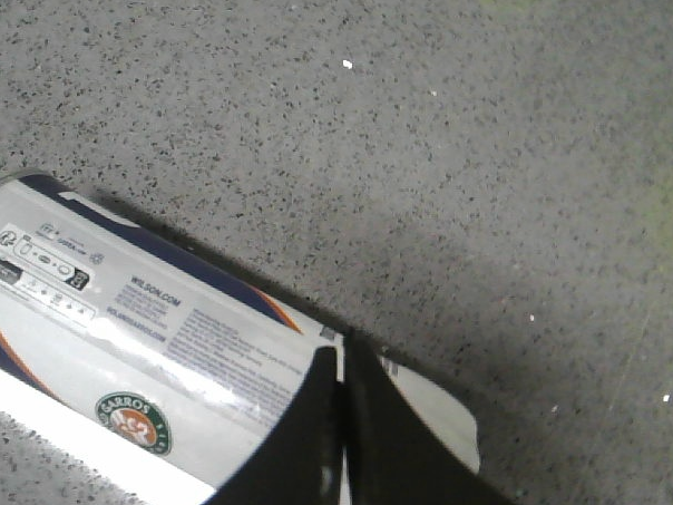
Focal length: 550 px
Operator: The spot at pixel x=583, y=30 — depth in millimeters? Digits only.
Robot: 324
Operator: Give the depth of the spot at pixel x=498, y=148 relative to the camera. (Unit: millimeters) Digits only.
Robot: 300
Operator: how far is the spot at pixel x=583, y=30 from the spot at pixel x=168, y=280 in real life
(Unit: millimeters) Digits only.
Robot: 279
Operator: the depth at the spot at pixel x=26, y=392 in millimeters? Digits only.
Robot: 250
Operator: Any idea how far the spot at pixel x=26, y=392 is from the spot at pixel x=534, y=492 in millimeters? Digits only.
Robot: 236
